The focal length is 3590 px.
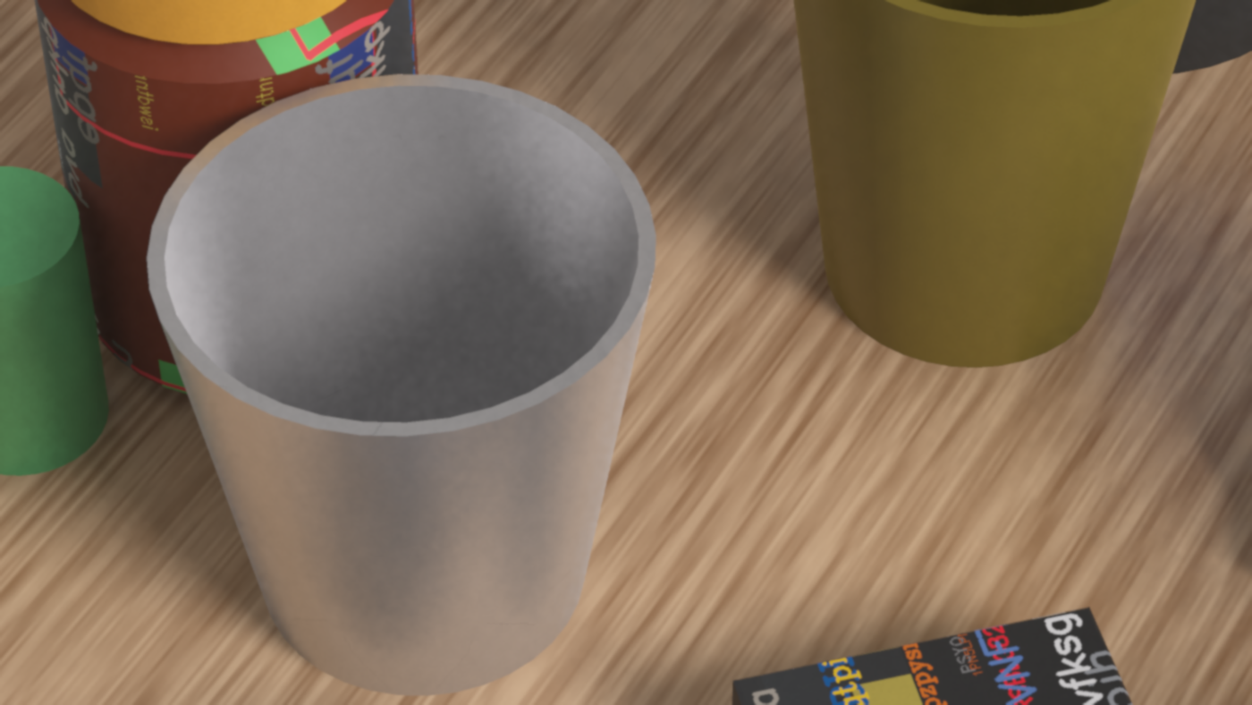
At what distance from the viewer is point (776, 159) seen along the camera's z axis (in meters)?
0.762

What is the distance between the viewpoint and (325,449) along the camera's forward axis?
598 millimetres

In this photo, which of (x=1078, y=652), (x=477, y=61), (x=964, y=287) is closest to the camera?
(x=1078, y=652)

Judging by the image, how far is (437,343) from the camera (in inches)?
27.00

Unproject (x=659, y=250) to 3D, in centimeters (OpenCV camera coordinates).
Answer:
(0.7, -2.1, 74.3)

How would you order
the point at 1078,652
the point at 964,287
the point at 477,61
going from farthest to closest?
the point at 477,61
the point at 964,287
the point at 1078,652

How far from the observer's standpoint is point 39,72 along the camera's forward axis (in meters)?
0.781

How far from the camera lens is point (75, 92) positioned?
2.172 ft

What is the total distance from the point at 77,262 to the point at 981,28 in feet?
0.575

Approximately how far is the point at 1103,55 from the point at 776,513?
0.112 m

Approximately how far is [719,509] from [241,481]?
11.0cm

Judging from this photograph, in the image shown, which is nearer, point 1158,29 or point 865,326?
point 1158,29

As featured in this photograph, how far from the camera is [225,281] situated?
650 mm

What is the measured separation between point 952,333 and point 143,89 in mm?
170

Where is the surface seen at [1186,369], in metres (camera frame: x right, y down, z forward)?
(0.112, 0.004, 0.720)

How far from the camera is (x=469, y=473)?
60.5cm

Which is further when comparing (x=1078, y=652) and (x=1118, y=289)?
(x=1118, y=289)

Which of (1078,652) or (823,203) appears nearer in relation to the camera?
(1078,652)

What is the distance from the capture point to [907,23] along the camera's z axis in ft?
2.112

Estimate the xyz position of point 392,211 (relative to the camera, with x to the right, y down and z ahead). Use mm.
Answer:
(-43, -26, 666)

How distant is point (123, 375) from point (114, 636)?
0.067 metres

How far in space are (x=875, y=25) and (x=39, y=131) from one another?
8.19 inches

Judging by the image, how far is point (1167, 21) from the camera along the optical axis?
25.81 inches
